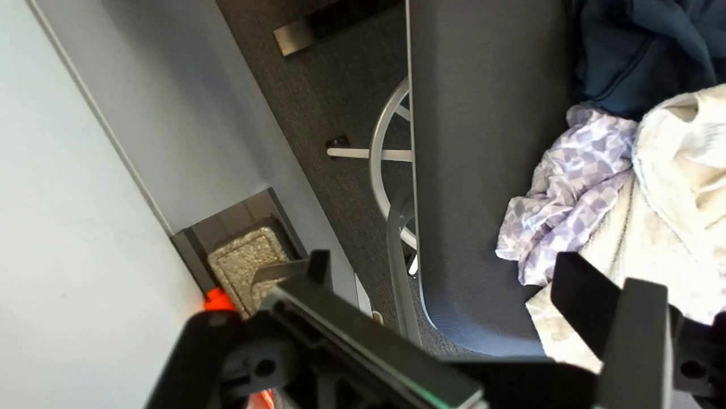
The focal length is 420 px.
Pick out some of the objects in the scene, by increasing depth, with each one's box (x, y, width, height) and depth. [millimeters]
gray speckled sponge: [208, 227, 82, 91]; 287 mm
orange plastic object: [204, 287, 32, 24]; 291 mm
dark blue cloth: [574, 0, 152, 120]; 391 mm
cream towel: [526, 85, 200, 287]; 433 mm
purple patterned cloth: [496, 105, 142, 181]; 444 mm

